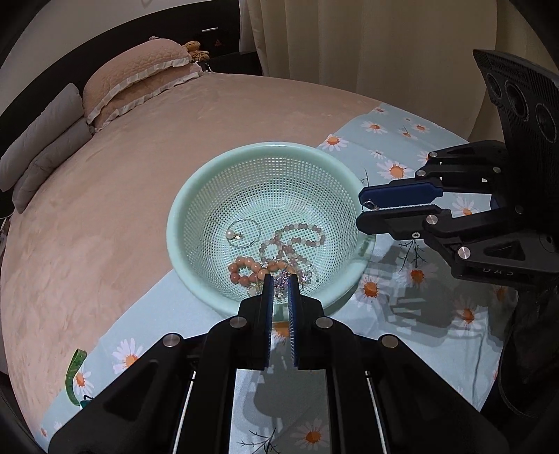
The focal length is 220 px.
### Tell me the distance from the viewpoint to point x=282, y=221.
28.4 cm.

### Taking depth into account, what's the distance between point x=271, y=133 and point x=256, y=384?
43.1 cm.

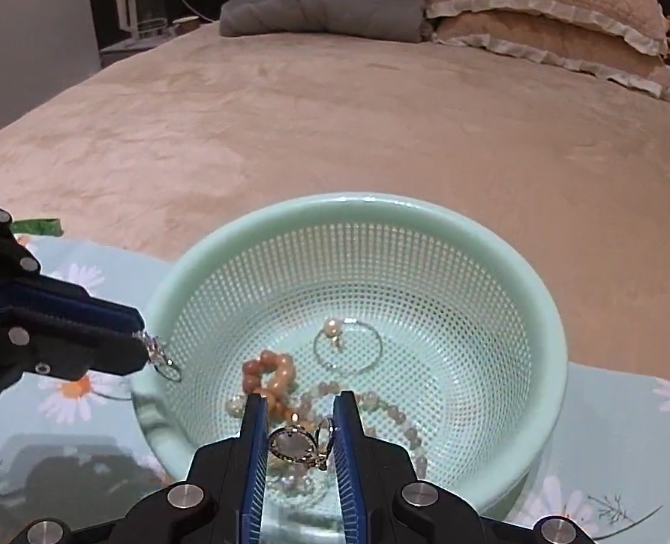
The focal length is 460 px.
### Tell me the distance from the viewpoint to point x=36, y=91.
163.5 cm.

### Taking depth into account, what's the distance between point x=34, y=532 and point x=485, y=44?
128.4 cm.

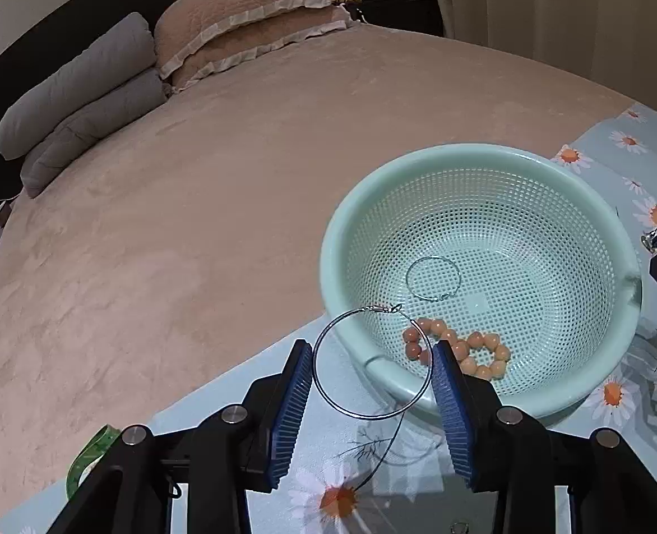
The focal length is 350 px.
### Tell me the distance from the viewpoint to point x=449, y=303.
25.5 cm.

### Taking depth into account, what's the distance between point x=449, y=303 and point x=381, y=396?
8.9 cm.

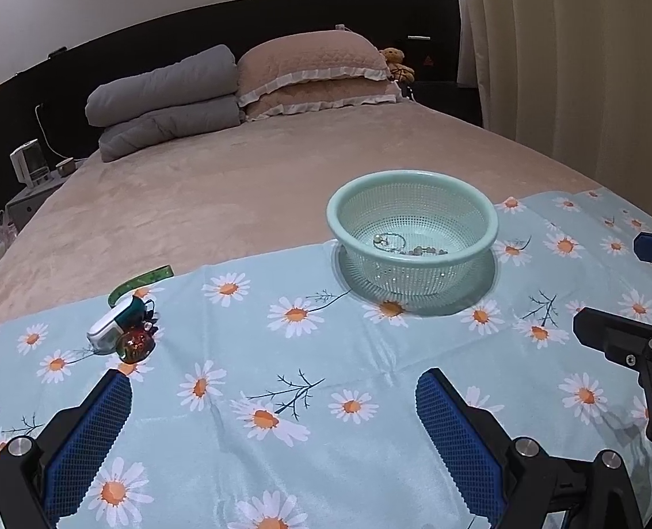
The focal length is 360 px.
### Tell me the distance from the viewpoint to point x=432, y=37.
166.8 cm.

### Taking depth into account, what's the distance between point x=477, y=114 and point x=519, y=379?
174.7 cm.

